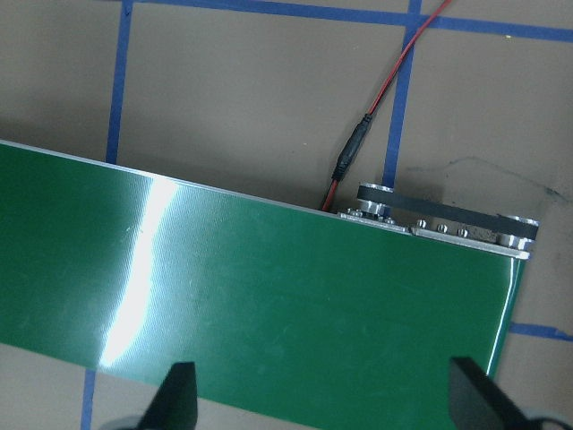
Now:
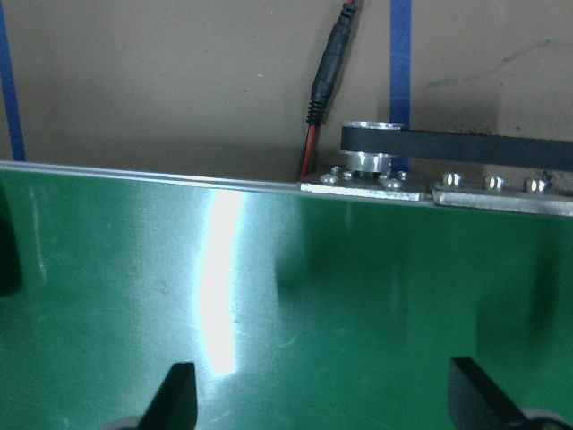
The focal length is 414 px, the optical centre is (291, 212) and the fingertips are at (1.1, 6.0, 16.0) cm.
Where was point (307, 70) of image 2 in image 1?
[336, 147]
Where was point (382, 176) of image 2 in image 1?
[380, 216]
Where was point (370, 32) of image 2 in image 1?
[377, 132]
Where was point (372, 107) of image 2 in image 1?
[372, 176]
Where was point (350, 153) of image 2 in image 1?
[363, 201]
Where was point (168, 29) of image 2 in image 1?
[248, 103]
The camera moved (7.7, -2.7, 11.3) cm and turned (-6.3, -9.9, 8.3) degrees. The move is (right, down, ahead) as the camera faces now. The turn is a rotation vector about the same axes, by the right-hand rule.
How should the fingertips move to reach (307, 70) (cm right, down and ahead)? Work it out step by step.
In image 1: (336, 147)
Lens distortion: small
With the camera's turn undone = (336, 147) rotated by (6.3, 9.9, -8.3) degrees = (398, 85)
Parallax in x = 398 - 307 = 91 px
Pixels from centre = 398 - 291 = 107 px
Depth = (focal length * move right - pixels from centre * move ahead) / parallax = (414 * 7.7 - 107 * 11.3) / 91 = (3187.8 - 1209.1) / 91 = 1978.7 / 91 = 21.7 cm
Right of the camera = (x - centre x) * depth / focal length = (307 - 291) * 21.7 / 414 = 0.8 cm
Down from the camera = (y - centre y) * depth / focal length = (70 - 212) * 21.7 / 414 = -7.4 cm
Offset = (right, down, depth) - fingertips = (0.8, -7.4, 21.7) - (1.1, 6.0, 16.0) = (-0.3, -13.4, 5.7) cm
If I closed now, would that point be between the fingertips? no
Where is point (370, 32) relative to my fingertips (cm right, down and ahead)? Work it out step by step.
In image 1: (377, 132)
Lens distortion: small
With the camera's turn undone = (377, 132) rotated by (6.3, 9.9, -8.3) degrees = (442, 60)
Parallax in x = 442 - 370 = 72 px
Pixels from centre = 442 - 291 = 151 px
Depth = (focal length * move right - pixels from centre * move ahead) / parallax = (414 * 7.7 - 151 * 11.3) / 72 = (3187.8 - 1706.3) / 72 = 1481.5 / 72 = 20.6 cm
Right of the camera = (x - centre x) * depth / focal length = (370 - 291) * 20.6 / 414 = 3.9 cm
Down from the camera = (y - centre y) * depth / focal length = (32 - 212) * 20.6 / 414 = -9.0 cm
Offset = (right, down, depth) - fingertips = (3.9, -9.0, 20.6) - (1.1, 6.0, 16.0) = (2.8, -15.0, 4.6) cm
If I closed now, would that point be between the fingertips? no
